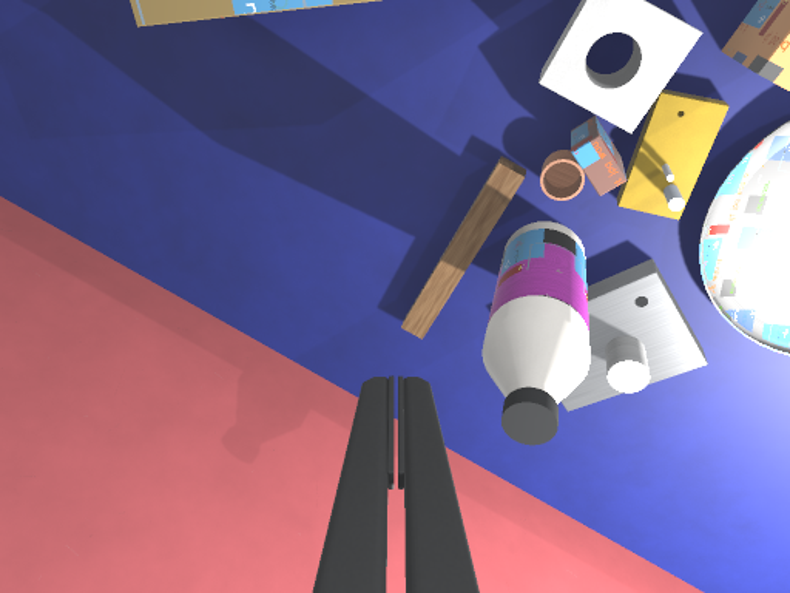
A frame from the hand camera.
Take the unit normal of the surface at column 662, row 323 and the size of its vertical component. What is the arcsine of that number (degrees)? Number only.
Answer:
90
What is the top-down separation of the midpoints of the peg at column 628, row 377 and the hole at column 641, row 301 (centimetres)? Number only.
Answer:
4.9
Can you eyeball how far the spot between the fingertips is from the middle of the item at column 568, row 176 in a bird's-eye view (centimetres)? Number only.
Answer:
7.3
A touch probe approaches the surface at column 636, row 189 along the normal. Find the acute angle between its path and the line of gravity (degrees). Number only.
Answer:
0
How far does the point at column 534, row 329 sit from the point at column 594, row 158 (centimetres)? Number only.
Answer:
12.6
